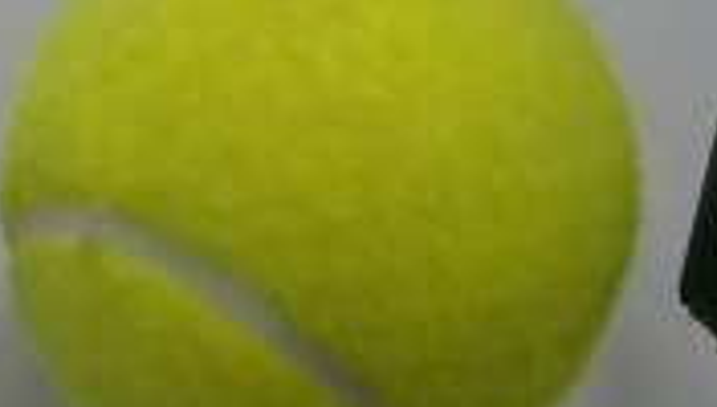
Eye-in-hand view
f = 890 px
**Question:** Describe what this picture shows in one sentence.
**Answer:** A close-up of a yellow-green tennis ball with a pale curved seam sits against a plain grey background, with part of a dark object at the right edge.

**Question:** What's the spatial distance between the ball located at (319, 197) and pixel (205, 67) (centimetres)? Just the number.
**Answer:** 1.4

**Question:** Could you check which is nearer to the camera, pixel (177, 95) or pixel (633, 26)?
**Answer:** pixel (177, 95)

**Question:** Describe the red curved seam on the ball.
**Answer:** The curved seam on the ball is not red but whitish-grey.

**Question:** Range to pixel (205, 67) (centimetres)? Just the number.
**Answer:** 7.0

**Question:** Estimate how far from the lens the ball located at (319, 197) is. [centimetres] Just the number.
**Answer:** 6.9

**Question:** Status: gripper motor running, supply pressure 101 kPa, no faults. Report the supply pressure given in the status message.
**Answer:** 101 kPa

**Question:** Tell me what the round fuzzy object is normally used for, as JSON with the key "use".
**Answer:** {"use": "playing tennis"}

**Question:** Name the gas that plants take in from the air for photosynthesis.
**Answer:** Carbon dioxide

